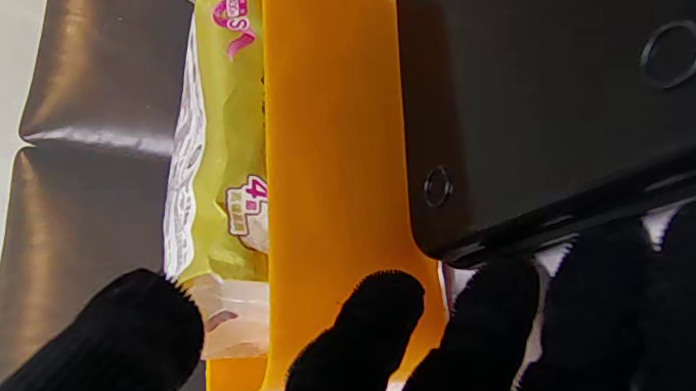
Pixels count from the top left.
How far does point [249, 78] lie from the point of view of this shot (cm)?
Looks like 20 centimeters.
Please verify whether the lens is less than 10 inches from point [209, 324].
yes
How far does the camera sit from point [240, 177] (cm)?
It's roughly 18 centimeters from the lens.
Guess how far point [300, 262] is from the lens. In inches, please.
7 inches from the camera.
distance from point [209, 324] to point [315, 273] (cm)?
approx 5 centimeters
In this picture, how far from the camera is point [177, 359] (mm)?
88 millimeters, roughly.
